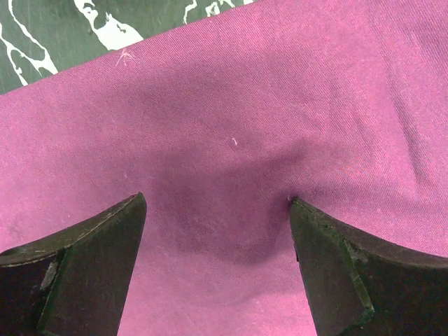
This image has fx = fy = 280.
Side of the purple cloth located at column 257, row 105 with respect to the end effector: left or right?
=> Right.
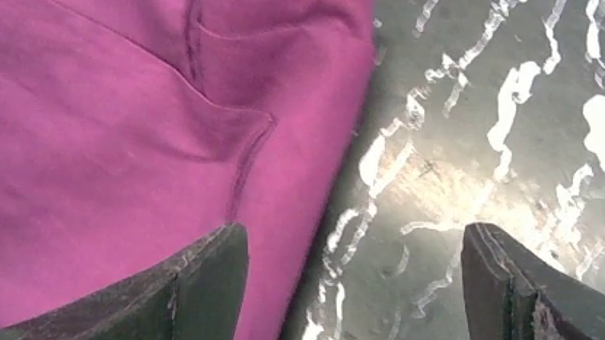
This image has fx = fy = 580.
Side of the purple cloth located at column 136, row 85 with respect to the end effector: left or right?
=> Left.
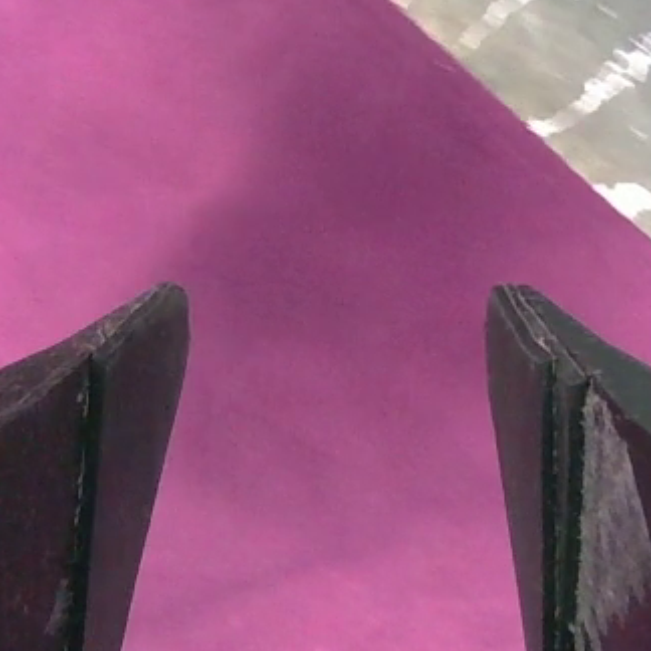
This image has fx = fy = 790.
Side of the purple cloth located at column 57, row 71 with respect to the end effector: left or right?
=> Left.
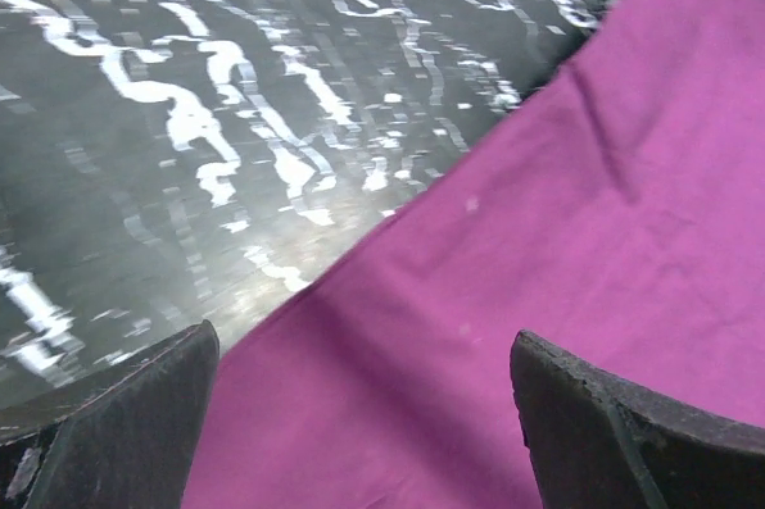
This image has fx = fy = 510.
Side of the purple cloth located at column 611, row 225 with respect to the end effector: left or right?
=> Right.
